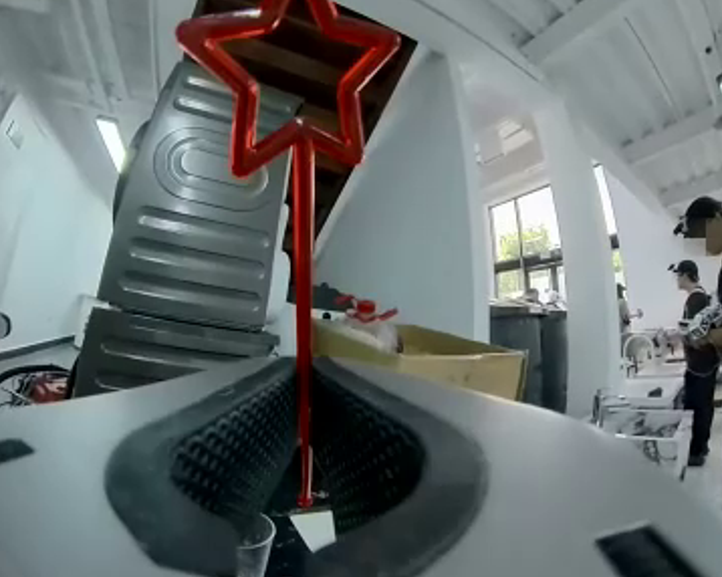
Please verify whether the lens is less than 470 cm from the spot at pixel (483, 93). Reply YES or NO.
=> YES
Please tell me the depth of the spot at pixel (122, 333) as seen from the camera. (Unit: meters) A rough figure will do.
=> 0.67 m
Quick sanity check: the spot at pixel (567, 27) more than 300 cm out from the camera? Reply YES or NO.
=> NO
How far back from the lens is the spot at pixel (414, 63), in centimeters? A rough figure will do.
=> 153 cm
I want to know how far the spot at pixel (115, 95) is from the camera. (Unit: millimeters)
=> 1662 mm
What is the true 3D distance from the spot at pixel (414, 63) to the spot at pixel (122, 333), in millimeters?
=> 1981 mm
